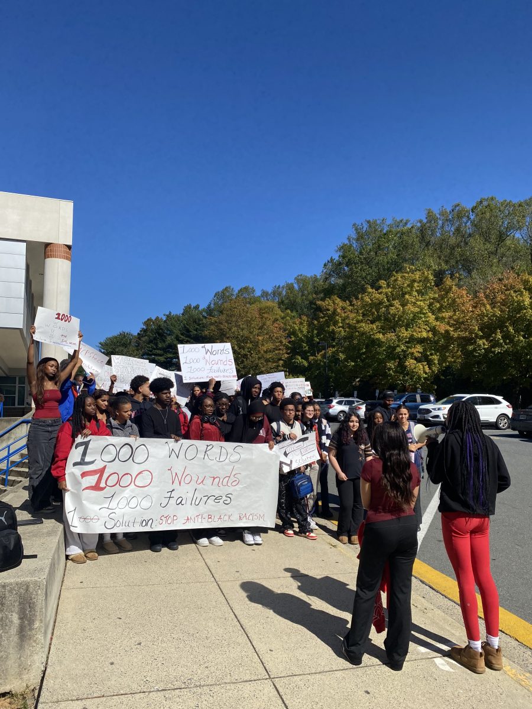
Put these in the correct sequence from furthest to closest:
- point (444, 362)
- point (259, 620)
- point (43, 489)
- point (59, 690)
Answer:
point (444, 362) > point (43, 489) > point (259, 620) > point (59, 690)

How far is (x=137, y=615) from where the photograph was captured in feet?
13.8

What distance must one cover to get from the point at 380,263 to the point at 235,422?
5602 cm

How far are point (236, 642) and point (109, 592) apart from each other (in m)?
1.30

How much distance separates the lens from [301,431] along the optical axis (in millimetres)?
7020

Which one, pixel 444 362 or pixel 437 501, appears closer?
pixel 437 501

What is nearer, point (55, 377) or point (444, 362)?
point (55, 377)

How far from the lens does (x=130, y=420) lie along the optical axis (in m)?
6.36

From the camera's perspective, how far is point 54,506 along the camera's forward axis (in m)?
5.98

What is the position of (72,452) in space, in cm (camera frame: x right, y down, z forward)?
(-180, 91, 520)

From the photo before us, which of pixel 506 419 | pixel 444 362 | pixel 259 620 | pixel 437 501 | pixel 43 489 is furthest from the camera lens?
pixel 444 362

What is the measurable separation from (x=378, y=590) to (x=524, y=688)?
1075 mm

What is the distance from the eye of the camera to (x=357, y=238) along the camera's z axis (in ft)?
220

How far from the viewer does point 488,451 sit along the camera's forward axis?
391cm

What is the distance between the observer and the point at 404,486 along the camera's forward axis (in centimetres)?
368

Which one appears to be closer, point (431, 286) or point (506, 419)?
point (506, 419)

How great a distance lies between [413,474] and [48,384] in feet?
12.9

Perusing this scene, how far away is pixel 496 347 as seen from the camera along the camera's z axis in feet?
109

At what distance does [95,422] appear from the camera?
5.62m

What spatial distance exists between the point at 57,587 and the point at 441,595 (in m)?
3.40

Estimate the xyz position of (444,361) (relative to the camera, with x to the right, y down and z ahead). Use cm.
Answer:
(1262, 52, 3941)

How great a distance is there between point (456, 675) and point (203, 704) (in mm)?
1686

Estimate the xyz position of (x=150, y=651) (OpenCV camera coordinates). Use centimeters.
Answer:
(-76, 196, 367)
